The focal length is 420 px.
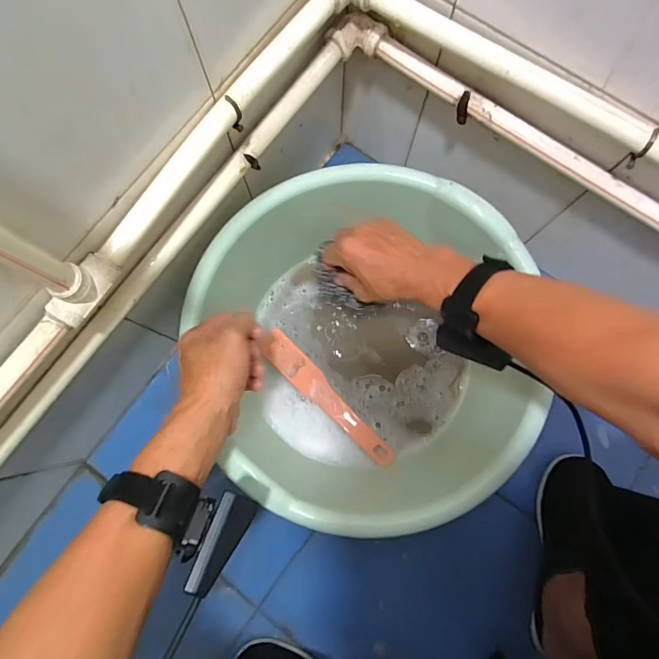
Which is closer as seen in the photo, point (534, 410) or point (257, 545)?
point (534, 410)

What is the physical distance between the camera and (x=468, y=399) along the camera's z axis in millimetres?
535

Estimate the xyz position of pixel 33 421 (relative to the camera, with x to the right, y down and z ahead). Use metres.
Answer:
(-0.264, 0.082, 0.372)

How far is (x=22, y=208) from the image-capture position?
26.1 centimetres

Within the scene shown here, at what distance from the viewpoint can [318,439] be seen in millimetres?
538

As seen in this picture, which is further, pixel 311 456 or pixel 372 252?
pixel 311 456

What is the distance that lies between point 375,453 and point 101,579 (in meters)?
0.344

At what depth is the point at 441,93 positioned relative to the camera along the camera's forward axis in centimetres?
41.7

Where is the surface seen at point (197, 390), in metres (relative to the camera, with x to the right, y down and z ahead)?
(-0.103, 0.048, 0.326)

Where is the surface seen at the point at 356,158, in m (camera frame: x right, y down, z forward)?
(0.040, -0.260, 0.632)

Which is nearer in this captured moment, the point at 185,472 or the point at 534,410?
the point at 185,472

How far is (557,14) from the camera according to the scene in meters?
0.323

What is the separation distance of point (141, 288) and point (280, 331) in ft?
0.625

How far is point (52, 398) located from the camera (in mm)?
376

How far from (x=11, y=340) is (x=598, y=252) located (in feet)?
2.061

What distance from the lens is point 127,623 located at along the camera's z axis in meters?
0.241

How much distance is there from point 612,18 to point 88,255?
17.01 inches

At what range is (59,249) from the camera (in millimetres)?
300

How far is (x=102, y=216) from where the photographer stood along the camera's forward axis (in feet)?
1.059

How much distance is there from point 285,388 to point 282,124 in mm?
309

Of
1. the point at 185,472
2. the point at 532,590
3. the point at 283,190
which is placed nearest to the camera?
the point at 185,472

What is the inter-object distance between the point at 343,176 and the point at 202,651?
1.957ft

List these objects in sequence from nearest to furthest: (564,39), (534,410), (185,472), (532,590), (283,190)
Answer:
(185,472), (564,39), (534,410), (283,190), (532,590)
